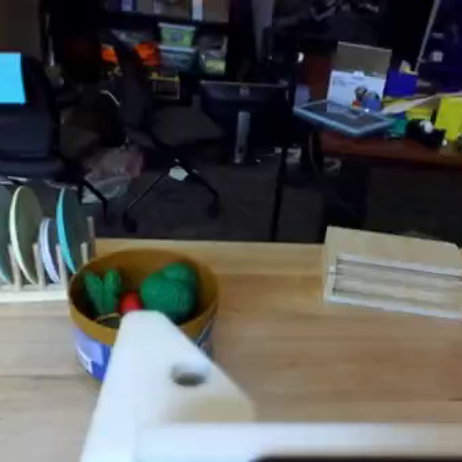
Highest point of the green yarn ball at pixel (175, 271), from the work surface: 100 mm.
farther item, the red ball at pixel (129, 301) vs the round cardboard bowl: The red ball.
